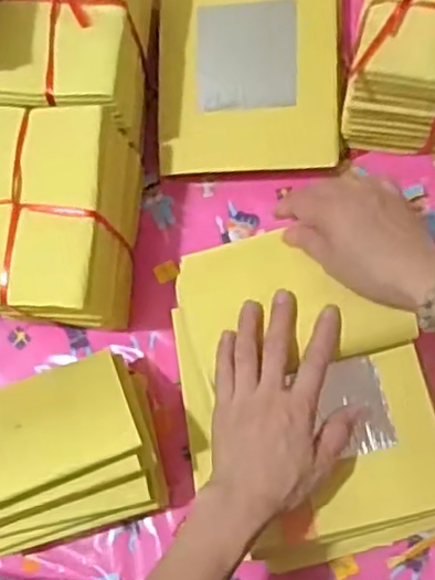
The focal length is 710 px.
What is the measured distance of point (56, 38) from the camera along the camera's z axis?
592mm

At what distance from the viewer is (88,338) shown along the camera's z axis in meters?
0.677

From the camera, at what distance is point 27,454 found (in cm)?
55.7

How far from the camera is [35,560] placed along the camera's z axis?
0.633 m

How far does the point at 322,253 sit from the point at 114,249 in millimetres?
183

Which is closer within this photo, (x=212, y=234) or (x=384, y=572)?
(x=384, y=572)

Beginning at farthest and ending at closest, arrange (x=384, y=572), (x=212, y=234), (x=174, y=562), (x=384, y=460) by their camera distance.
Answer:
(x=212, y=234), (x=384, y=572), (x=384, y=460), (x=174, y=562)

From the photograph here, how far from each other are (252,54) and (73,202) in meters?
0.224

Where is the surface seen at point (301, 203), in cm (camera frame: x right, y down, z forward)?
(6.3, -6.3, 55.4)

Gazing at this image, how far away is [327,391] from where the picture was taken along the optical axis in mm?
575

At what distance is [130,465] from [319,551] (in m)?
0.177

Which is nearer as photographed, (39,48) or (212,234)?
(39,48)

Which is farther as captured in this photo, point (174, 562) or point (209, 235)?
point (209, 235)

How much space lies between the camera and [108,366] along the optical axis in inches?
23.15

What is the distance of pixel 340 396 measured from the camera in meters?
0.570

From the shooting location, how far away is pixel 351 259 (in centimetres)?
51.4

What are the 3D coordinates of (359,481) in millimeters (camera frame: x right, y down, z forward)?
(109, 147, 545)

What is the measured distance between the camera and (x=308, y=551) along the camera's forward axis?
588 millimetres

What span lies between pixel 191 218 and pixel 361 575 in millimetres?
362

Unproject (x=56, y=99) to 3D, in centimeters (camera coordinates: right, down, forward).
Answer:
(-13.1, -15.2, 59.1)

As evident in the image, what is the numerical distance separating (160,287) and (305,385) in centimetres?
22.2

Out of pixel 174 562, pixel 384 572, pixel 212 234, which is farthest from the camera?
pixel 212 234

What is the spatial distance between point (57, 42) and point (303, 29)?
0.231 metres
